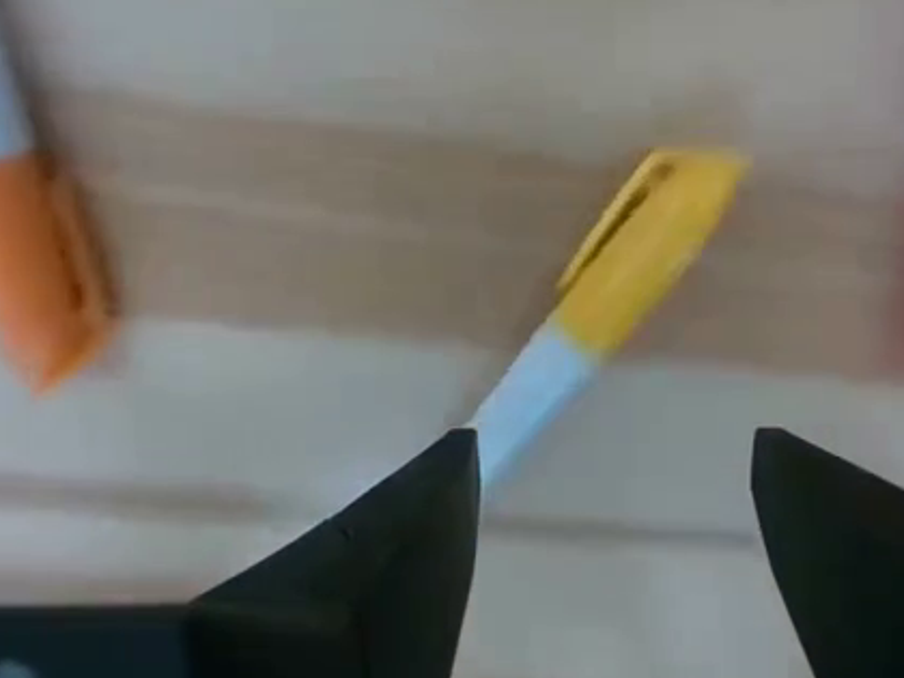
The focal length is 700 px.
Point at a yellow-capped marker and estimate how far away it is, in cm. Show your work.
Position in the image: (616, 287)
Edges: (559, 281), (629, 335)
Apparent size = √((629 − 559)² + (335 − 281)²) = 88 px
Real size ≈ 1.5 cm
Depth = focal length × real size / apparent size = 700 × 1.5 / 88 = 11.9 cm
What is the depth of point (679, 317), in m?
0.123
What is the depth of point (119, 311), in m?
0.117
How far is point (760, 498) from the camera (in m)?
0.103
